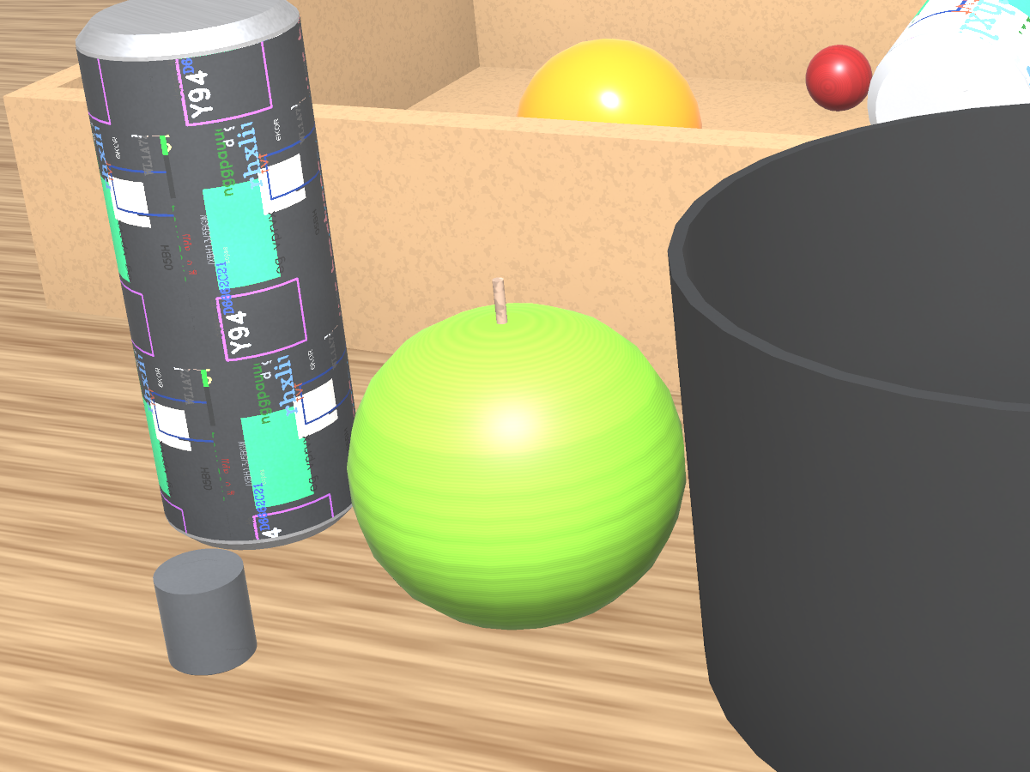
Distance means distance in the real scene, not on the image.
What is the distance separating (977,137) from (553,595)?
0.497 feet

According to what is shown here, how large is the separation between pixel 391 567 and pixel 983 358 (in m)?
0.16

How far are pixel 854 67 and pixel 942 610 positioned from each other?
45.3 centimetres

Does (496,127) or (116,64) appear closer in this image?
(116,64)

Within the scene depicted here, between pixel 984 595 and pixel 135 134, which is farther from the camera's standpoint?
pixel 135 134

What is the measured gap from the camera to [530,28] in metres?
0.86

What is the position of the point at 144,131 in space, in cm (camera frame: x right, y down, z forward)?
(-8.5, -5.8, 44.6)

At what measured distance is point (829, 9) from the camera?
79.4 cm

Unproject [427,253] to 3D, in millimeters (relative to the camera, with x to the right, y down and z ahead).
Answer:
(-26, -39, 578)

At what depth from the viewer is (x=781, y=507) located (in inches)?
14.04

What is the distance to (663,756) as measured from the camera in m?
0.40

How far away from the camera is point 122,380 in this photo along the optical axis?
0.60m

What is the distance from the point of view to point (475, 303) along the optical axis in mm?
577

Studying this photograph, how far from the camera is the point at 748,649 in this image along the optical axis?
385 mm

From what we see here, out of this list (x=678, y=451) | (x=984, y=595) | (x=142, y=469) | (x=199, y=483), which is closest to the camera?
(x=984, y=595)

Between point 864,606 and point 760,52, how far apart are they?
50.1cm

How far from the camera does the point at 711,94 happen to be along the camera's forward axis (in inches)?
31.86
